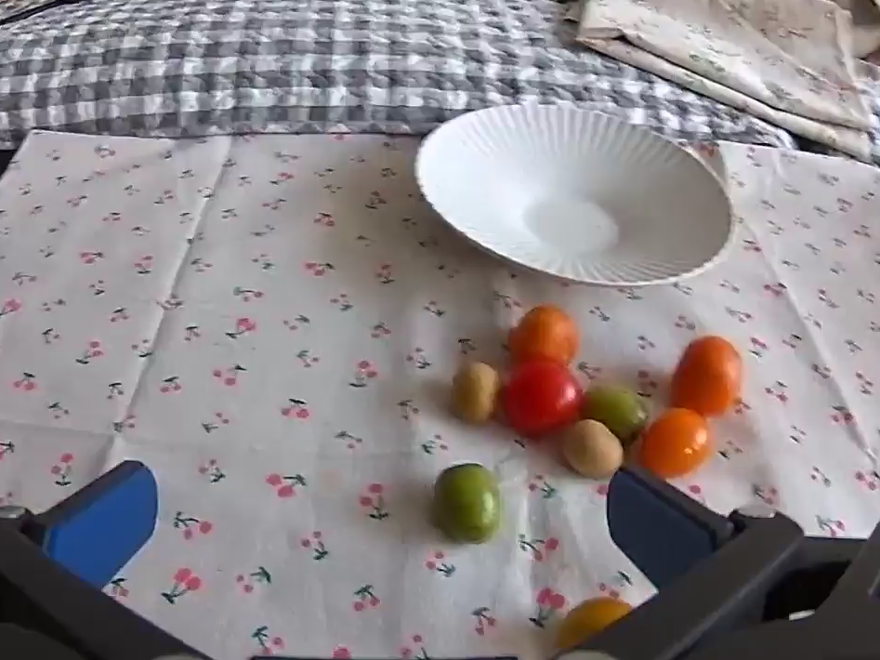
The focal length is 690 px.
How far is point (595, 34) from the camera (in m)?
0.569
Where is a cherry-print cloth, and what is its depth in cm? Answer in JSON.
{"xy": [254, 316], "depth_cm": 39.8}
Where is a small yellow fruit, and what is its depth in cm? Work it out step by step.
Position in the image: (476, 384)
Opposite edges: (470, 422), (478, 363)
Size in the image = √((478 - 470)² + (422 - 363)²) = 60 px
Physical size ≈ 2.9 cm
Depth = focal length · physical size / size in the image = 690 · 2.9 / 60 = 33.4 cm
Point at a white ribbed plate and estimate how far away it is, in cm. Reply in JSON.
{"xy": [579, 194], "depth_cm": 48.8}
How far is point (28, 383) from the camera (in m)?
0.349
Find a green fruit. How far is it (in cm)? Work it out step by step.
Position in the image: (466, 493)
Opposite edges: (433, 502), (500, 502)
Size in the image = 500 - 433 = 67 px
Physical size ≈ 2.9 cm
Depth = focal length · physical size / size in the image = 690 · 2.9 / 67 = 29.9 cm
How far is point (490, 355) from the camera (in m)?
0.375
